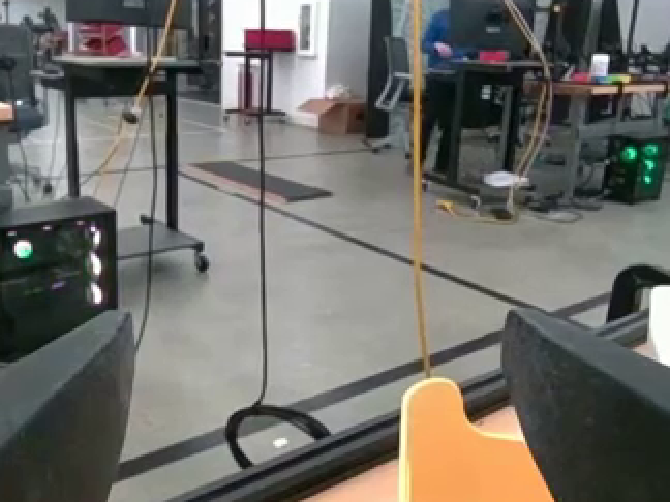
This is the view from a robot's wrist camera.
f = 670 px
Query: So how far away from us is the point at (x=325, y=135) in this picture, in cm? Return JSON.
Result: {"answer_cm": 549.5}
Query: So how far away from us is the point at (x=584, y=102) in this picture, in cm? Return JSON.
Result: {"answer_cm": 400.0}
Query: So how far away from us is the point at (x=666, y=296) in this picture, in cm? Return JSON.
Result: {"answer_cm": 54.3}
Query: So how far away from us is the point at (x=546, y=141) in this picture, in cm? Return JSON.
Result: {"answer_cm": 418.9}
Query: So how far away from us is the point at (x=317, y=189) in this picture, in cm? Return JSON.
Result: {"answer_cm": 407.9}
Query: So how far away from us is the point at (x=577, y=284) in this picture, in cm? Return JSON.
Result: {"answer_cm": 287.4}
